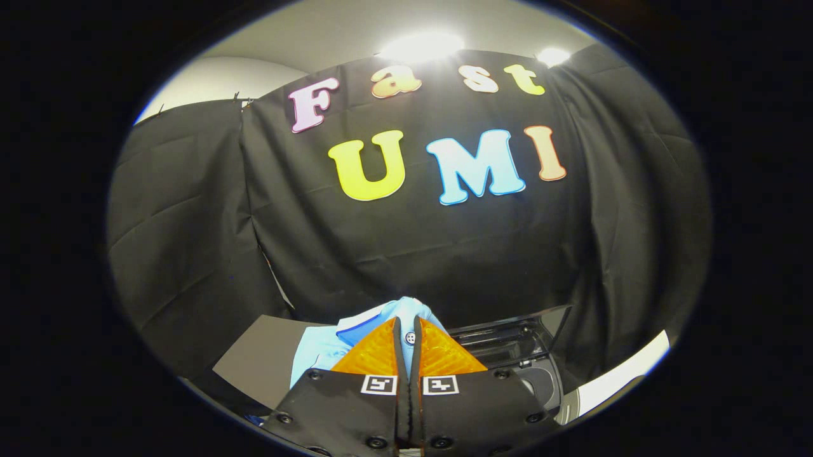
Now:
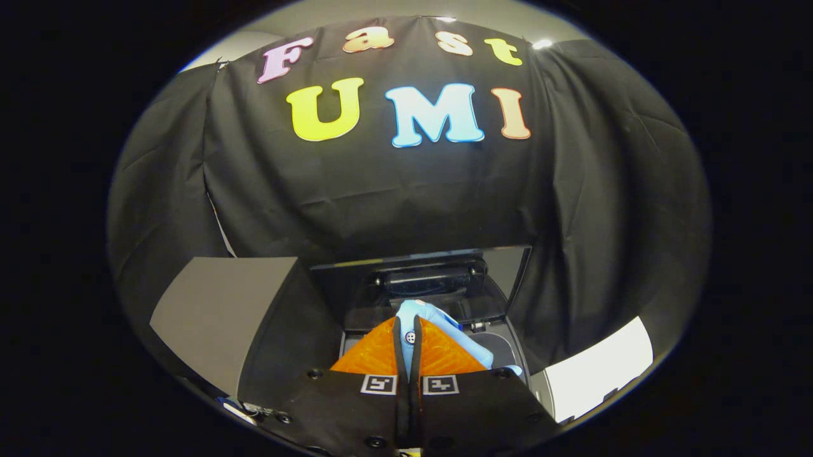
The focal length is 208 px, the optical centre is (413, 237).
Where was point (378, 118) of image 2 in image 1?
[423, 175]
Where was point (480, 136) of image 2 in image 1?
[521, 186]
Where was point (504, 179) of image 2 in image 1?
[546, 223]
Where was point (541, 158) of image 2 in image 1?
[577, 195]
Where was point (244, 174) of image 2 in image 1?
[295, 231]
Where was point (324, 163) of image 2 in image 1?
[376, 222]
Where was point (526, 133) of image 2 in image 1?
[561, 172]
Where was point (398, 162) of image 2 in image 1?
[447, 220]
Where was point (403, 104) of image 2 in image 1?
[445, 158]
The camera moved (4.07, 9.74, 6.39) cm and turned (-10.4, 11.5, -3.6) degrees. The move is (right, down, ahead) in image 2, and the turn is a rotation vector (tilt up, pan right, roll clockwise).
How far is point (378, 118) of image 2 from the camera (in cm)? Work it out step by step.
Same point in image 1: (423, 175)
Lens distortion: too large to triangulate
Depth ≈ 66.1 cm
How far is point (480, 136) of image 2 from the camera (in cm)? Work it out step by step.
Same point in image 1: (521, 186)
Lens distortion: too large to triangulate
Depth ≈ 71.2 cm
